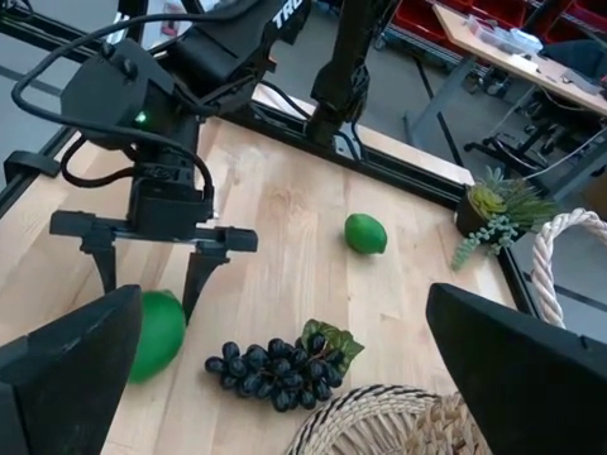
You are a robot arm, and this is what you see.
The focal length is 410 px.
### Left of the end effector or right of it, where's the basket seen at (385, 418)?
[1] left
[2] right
2

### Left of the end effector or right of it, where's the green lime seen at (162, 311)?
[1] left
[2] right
1

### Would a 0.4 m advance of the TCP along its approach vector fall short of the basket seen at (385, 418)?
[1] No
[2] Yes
1

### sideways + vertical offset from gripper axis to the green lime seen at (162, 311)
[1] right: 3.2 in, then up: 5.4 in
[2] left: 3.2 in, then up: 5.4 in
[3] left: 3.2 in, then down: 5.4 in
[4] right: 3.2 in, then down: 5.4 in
3

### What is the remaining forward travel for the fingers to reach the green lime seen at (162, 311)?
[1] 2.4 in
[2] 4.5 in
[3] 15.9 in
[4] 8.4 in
4

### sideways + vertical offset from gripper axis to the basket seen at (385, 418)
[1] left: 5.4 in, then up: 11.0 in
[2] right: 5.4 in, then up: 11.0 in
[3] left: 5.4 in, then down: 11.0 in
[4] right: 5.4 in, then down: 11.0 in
4

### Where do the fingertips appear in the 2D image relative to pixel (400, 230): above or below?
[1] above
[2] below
2

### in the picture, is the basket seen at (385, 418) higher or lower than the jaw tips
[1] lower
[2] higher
1

